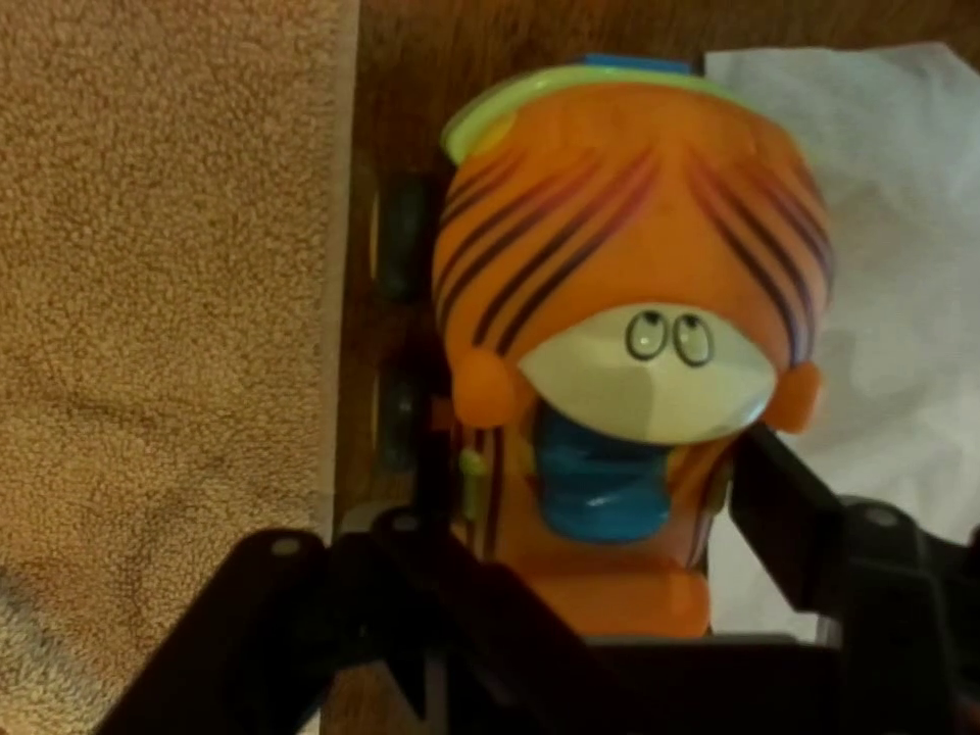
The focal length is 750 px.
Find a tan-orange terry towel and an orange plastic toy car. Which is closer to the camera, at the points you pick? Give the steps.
Tan-orange terry towel: pixel (76, 154), depth ≈ 16.4 cm
Orange plastic toy car: pixel (625, 268), depth ≈ 12.5 cm
Depths: 12.5 < 16.4
Answer: orange plastic toy car
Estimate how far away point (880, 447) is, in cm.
20.2
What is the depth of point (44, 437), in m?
0.186
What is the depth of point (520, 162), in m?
0.128
